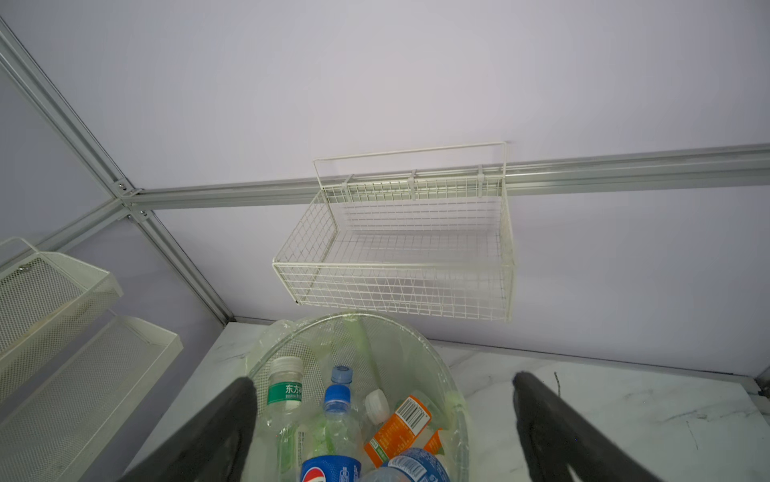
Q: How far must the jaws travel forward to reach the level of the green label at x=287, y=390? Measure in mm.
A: Still 143 mm.
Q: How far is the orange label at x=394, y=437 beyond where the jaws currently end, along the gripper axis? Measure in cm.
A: The orange label at x=394, y=437: 10.7 cm.
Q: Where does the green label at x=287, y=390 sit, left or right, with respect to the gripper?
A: The answer is left.
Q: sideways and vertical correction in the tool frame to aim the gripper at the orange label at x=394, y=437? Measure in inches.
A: Go 0.5 in to the right and 8.8 in down.
